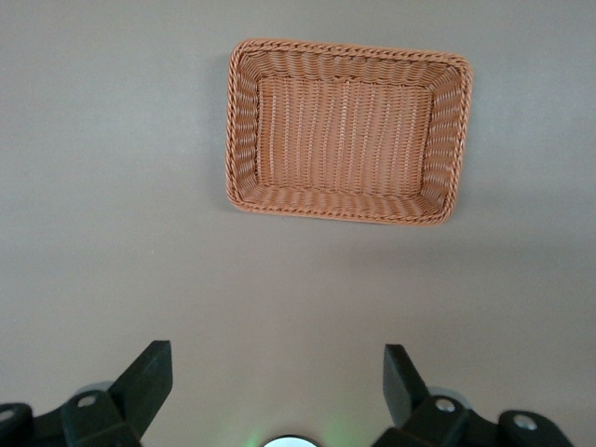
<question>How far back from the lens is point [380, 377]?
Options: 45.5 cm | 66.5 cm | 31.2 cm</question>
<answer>66.5 cm</answer>
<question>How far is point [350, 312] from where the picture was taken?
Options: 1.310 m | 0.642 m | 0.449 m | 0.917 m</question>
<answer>0.642 m</answer>
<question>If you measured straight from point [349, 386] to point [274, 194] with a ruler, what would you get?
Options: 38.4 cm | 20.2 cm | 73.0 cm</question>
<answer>38.4 cm</answer>
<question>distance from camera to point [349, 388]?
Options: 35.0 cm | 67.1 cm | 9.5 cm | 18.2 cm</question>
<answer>67.1 cm</answer>
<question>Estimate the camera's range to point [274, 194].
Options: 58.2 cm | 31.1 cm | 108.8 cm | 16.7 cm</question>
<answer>58.2 cm</answer>
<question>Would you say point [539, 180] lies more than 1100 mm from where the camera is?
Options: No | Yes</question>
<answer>No</answer>
